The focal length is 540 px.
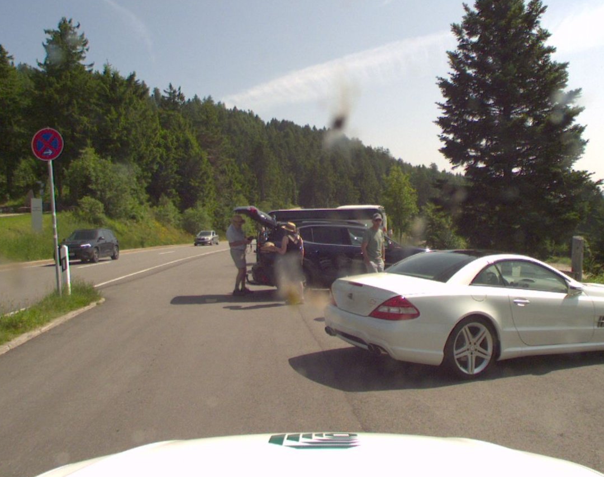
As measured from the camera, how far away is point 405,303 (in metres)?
5.44

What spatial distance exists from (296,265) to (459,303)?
534 cm

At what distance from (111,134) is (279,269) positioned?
50.5m

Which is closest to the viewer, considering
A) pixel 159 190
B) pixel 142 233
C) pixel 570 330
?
pixel 570 330

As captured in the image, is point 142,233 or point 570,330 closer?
point 570,330

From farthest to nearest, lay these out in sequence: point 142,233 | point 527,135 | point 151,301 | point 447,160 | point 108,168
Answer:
1. point 142,233
2. point 108,168
3. point 447,160
4. point 527,135
5. point 151,301

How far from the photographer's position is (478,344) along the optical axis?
564 cm

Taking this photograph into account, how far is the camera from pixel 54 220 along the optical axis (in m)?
42.3

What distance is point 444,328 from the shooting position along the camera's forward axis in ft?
18.1

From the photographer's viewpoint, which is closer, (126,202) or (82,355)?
(82,355)

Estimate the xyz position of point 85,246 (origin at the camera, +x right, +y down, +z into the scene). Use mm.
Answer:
(-9925, 351, 25020)

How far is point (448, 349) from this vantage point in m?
5.46

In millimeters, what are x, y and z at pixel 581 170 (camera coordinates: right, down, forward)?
(9317, -2239, 17895)

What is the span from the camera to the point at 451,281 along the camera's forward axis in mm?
5787

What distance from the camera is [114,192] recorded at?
49.7m

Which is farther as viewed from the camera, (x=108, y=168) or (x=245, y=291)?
(x=108, y=168)

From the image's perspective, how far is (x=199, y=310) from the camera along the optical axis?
9.93 m

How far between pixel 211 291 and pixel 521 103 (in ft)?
43.7

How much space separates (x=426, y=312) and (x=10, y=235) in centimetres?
3638

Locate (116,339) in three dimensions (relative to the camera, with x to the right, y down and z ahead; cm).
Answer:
(-254, 137, 750)

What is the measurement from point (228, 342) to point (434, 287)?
3007mm

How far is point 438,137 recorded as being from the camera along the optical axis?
1991 cm

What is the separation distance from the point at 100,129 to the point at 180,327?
181 feet
